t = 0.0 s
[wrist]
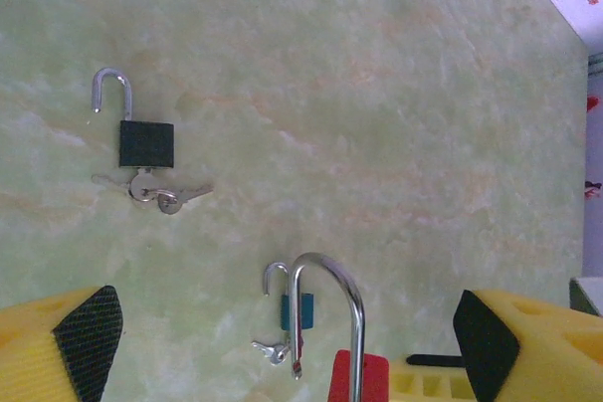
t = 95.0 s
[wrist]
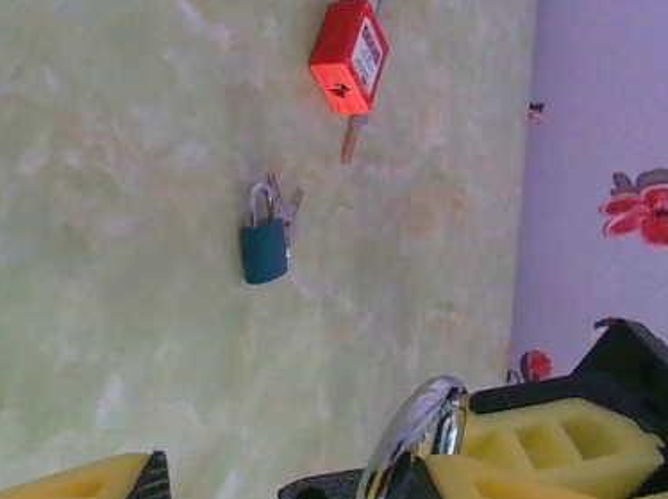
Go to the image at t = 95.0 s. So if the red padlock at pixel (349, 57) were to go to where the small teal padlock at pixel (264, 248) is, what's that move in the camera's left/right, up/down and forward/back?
39 mm to the left, 91 mm down, 39 mm back
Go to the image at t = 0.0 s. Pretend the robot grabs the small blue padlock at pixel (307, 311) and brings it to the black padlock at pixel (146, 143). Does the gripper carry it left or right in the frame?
Left
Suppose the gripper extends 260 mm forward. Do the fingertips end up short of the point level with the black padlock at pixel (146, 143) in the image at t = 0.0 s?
Nope
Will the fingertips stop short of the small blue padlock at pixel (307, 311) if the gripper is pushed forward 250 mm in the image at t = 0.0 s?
Nope
